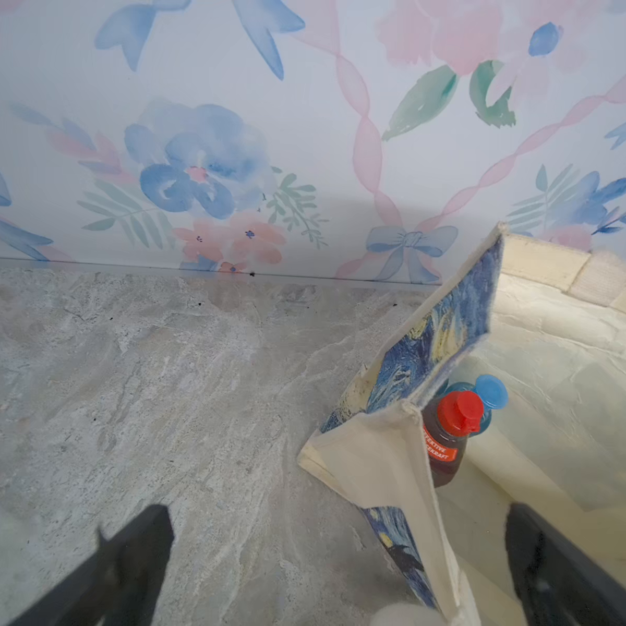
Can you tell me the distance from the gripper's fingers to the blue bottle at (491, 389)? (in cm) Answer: 25.9 cm
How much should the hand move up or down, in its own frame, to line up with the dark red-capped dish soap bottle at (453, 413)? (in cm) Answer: Down 8.9 cm
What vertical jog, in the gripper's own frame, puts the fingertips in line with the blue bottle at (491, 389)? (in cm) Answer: Down 10.8 cm
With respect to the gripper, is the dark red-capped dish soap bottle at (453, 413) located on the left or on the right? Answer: Right
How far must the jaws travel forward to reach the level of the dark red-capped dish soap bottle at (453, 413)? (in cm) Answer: 14.1 cm
